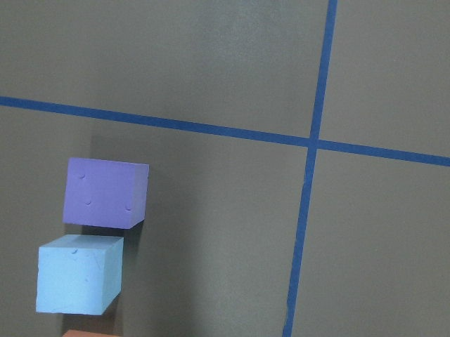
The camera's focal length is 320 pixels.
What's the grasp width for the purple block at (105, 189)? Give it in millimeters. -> 78 millimeters.
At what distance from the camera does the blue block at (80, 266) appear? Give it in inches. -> 11.6 inches.
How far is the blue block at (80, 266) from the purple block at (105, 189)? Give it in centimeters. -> 7.3 centimeters.
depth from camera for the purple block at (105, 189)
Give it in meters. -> 0.294 meters.
